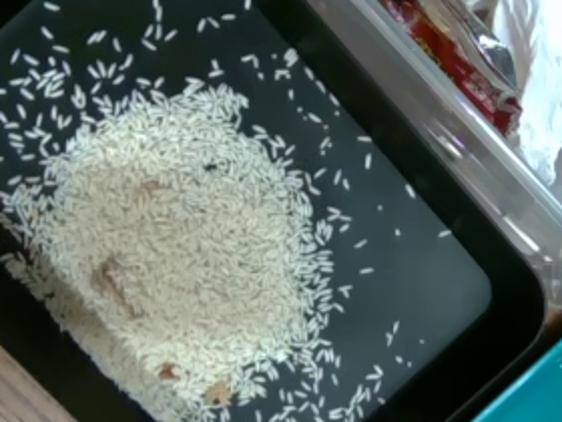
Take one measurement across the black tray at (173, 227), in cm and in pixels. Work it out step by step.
Physical size: about 20.4 cm
Opposite edges: (22, 363), (356, 65)
Apparent size = sqrt((356 - 22)^2 + (363 - 65)^2) = 448 px
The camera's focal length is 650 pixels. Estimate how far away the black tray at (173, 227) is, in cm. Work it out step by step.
Depth = focal length * physical size / apparent size = 650 * 20.4 / 448 = 29.6 cm
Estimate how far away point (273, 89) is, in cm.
30.5
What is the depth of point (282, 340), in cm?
31.7
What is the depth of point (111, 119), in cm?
29.9
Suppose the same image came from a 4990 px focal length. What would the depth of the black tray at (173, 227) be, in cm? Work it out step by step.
Depth = focal length * physical size / apparent size = 4990 * 20.4 / 448 = 227.2 cm
